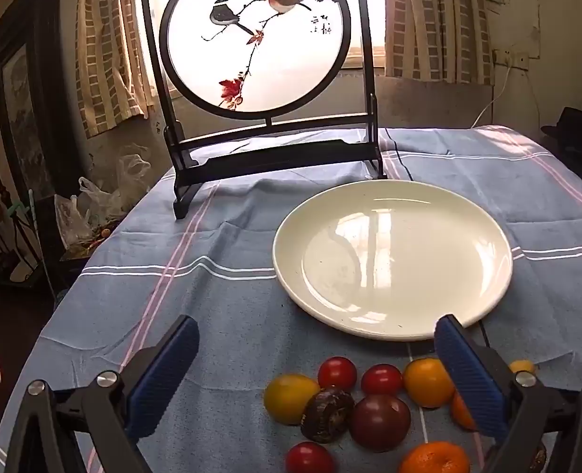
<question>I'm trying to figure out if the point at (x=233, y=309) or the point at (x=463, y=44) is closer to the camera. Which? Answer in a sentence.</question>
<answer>Of the point at (x=463, y=44) and the point at (x=233, y=309), the one nearer the lens is the point at (x=233, y=309).</answer>
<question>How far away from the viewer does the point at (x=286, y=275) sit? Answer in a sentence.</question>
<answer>By my estimate, the point at (x=286, y=275) is 278 millimetres from the camera.</answer>
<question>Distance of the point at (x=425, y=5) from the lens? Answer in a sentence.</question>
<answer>The range from the camera to the point at (x=425, y=5) is 647 millimetres.</answer>
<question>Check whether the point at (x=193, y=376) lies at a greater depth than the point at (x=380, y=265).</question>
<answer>No</answer>
